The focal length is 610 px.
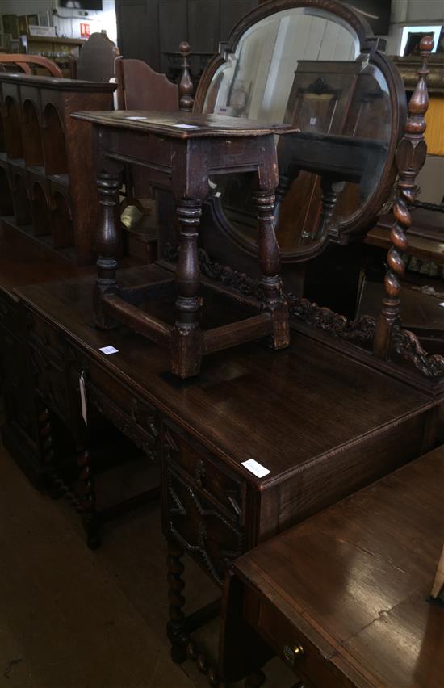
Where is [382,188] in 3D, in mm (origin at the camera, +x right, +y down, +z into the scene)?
(358, -347, 1366)

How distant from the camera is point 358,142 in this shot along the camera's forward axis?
1.41 metres

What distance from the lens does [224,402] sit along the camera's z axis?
134cm

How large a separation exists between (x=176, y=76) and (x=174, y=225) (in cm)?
488

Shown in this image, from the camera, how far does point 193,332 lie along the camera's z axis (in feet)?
4.52

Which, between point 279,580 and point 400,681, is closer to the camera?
point 400,681

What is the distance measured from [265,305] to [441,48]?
123 inches

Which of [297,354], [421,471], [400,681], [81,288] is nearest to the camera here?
[400,681]

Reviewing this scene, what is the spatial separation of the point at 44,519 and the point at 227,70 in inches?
65.7

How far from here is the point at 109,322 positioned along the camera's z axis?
1.69 m

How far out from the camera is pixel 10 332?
7.35ft

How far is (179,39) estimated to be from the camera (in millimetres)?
7000

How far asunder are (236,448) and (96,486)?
1.47 meters

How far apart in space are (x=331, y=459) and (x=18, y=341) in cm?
139

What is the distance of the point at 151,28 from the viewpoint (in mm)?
7398

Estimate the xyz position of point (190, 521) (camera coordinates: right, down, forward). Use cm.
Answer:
(-7, 40, 138)

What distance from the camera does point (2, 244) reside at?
105 inches

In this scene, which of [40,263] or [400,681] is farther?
[40,263]

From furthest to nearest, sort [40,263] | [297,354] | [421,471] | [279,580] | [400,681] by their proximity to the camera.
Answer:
1. [40,263]
2. [297,354]
3. [421,471]
4. [279,580]
5. [400,681]

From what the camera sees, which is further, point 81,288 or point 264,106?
point 81,288

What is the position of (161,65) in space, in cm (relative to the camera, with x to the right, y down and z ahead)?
(-72, -333, 732)

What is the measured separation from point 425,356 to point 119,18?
26.0 ft

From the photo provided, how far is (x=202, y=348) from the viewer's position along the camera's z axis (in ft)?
4.64
